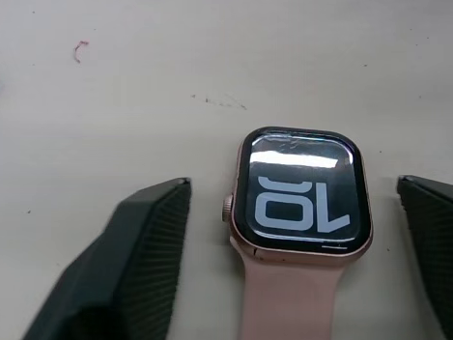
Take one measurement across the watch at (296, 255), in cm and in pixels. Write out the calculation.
True size ≈ 3.0 cm
Edge pixels: (240, 255), (360, 255)
Size in pixels = 360 - 240 = 120 px
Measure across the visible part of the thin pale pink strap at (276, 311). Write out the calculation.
True size ≈ 2.1 cm
Edge pixels: (243, 311), (332, 311)
Size in pixels = 332 - 243 = 89 px
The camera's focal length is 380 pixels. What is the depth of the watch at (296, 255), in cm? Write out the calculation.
Depth = focal length · true size / size in pixels = 380 · 3.0 / 120 = 9.5 cm
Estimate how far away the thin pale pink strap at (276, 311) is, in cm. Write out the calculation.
Depth = focal length · true size / size in pixels = 380 · 2.1 / 89 = 9.0 cm
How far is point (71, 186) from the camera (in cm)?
11.1
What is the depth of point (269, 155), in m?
0.10
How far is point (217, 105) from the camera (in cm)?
13.1
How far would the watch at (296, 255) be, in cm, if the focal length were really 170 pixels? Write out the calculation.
Depth = focal length · true size / size in pixels = 170 · 3.0 / 120 = 4.2 cm
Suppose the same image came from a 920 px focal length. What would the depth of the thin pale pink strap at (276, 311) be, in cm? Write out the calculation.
Depth = focal length · true size / size in pixels = 920 · 2.1 / 89 = 21.7 cm
